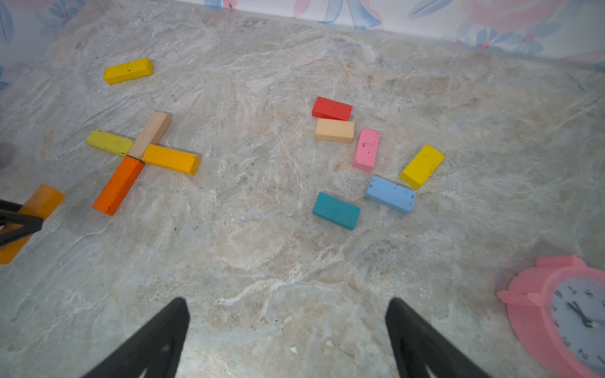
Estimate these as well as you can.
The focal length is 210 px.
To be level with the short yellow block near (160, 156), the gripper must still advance 26 centimetres.
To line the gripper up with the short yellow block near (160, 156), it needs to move 21 centimetres to the left.
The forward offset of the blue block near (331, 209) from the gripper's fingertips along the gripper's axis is 19 centimetres.
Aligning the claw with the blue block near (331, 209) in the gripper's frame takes 6 centimetres to the right and 7 centimetres down.
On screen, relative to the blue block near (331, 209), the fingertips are lower.
